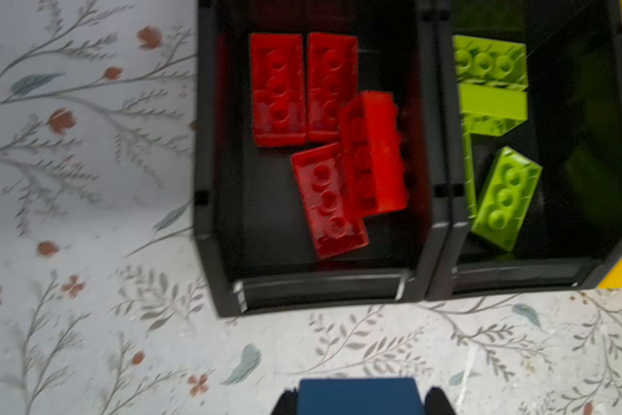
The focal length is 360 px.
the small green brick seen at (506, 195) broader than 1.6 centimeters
Yes.

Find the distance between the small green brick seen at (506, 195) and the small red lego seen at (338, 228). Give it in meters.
0.12 meters.

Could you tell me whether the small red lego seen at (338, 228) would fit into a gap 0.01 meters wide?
No.

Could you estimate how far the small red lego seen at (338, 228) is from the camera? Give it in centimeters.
23 centimeters.

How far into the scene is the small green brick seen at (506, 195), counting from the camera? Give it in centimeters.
26 centimeters.

